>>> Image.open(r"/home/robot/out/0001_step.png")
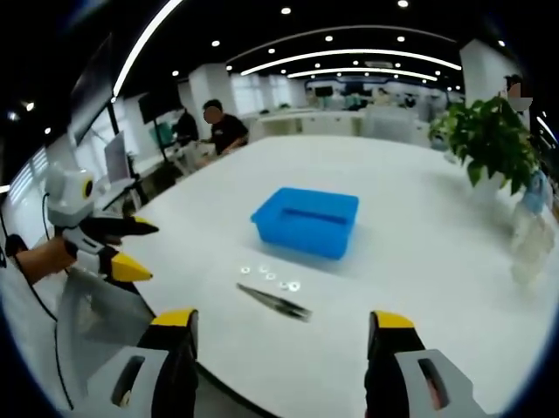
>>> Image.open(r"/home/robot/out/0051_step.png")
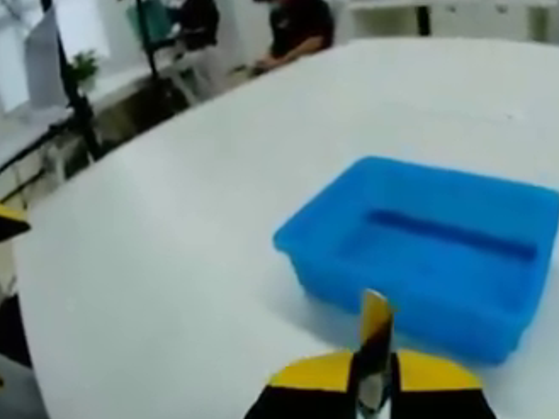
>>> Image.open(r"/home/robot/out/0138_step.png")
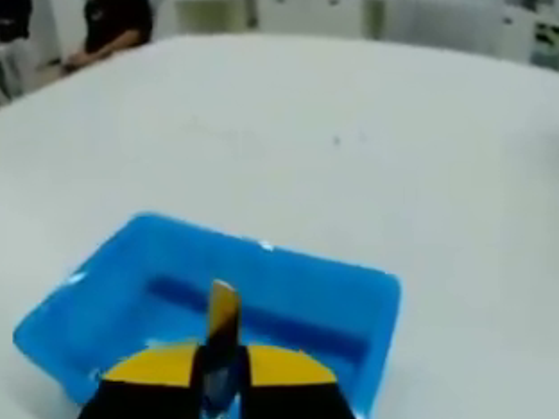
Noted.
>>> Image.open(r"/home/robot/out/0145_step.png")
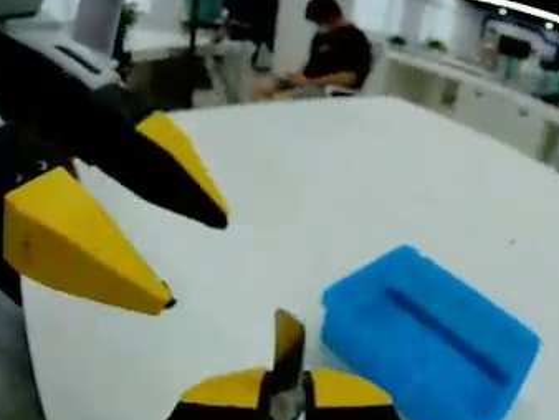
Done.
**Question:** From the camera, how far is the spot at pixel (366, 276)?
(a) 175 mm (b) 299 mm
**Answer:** b

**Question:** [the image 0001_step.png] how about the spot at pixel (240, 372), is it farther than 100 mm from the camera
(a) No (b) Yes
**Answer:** b

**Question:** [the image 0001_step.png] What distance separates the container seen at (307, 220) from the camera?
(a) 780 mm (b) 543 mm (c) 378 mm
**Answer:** c

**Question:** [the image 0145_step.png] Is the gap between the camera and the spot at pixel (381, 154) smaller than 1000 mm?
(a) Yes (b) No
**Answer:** a

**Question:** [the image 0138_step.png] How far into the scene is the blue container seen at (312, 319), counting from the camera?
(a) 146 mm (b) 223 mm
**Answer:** b

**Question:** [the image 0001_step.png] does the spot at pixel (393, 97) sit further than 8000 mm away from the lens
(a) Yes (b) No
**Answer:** b

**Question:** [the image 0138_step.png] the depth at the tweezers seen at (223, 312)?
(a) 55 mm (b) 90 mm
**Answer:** b

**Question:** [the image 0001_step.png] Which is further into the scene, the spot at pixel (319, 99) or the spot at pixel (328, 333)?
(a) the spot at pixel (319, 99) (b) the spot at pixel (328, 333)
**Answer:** a

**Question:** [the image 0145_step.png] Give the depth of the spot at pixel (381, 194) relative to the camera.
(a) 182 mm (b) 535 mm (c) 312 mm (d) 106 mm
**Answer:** b

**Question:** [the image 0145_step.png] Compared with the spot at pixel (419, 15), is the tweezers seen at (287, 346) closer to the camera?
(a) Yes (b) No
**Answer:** a

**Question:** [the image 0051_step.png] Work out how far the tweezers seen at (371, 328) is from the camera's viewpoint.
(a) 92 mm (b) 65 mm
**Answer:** a

